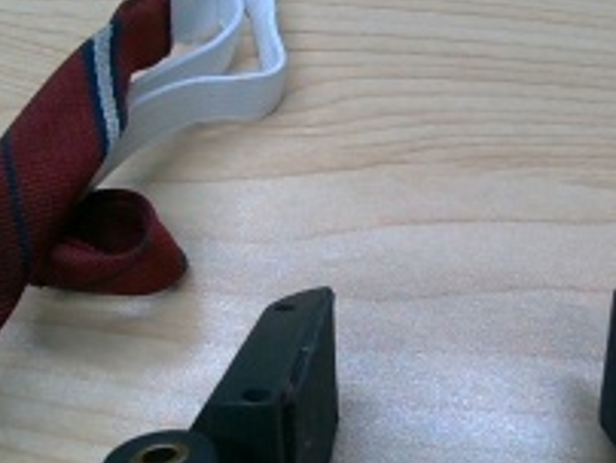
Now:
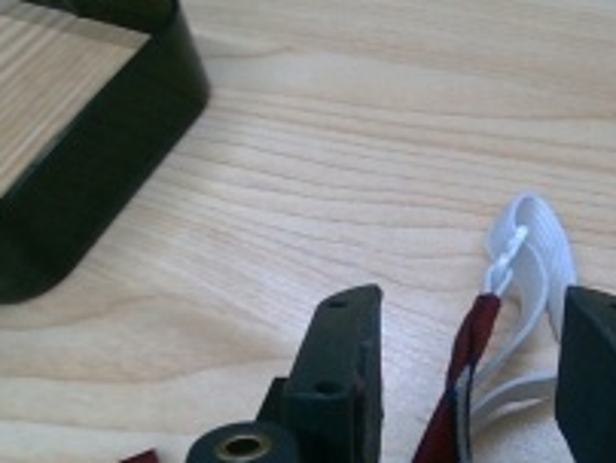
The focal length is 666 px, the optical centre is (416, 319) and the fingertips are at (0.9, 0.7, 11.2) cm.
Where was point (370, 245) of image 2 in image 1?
[82, 16]
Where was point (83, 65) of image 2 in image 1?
out of view
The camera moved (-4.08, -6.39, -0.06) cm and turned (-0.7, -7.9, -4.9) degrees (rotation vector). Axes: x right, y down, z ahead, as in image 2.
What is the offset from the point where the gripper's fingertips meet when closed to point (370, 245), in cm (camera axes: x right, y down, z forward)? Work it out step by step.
Match in image 1: (82, 16)
Lens distortion: small
With the camera's turn undone = (82, 16) rotated by (0.7, 7.9, 4.9) degrees = (214, 0)
Shift in y = 0 − 245 = -245 px
Pixels from centre = 0 − 319 = -319 px
Depth = (focal length × move down − pixels from centre × move ahead) ÷ shift = (666 × (-6.39) − (-319) × (-0.06)) ÷ (-245) = (-4255.74 − 19.14) ÷ (-245) = -4274.88 ÷ (-245) = 17.4 cm
Right of the camera = (x − centre x) × depth ÷ focal length = (370 − 416) × 17.4 ÷ 666 = -1.2 cm
Down from the camera = (y − centre y) × depth ÷ focal length = (245 − 319) × 17.4 ÷ 666 = -1.9 cm
Offset = (right, down, depth) − fingertips = (-1.2, -1.9, 17.4) − (0.9, 0.7, 11.2) = (-2.1, -2.6, 6.2) cm
Between the fingers? no
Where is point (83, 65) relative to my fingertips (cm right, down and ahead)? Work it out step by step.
Match in image 1: out of view, so can't triangulate
Depth ≈ 20.4 cm
Right of the camera ≈ -10.3 cm
Down from the camera ≈ -7.9 cm
Offset = (right, down, depth) − fingertips = (-10.3, -7.9, 20.4) − (0.9, 0.7, 11.2) = (-11.2, -8.6, 9.2) cm
Between the fingers? no
